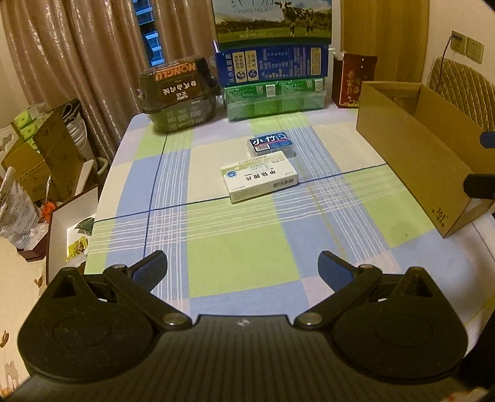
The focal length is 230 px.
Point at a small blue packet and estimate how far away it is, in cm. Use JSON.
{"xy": [271, 144], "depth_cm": 43.0}
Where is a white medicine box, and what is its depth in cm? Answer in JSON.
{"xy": [259, 175], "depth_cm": 38.4}
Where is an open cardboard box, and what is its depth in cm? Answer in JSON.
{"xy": [415, 148], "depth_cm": 30.7}
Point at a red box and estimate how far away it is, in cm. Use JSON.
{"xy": [354, 80], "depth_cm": 49.9}
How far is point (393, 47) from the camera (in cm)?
62.3
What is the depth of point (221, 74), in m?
0.476
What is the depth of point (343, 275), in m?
0.099
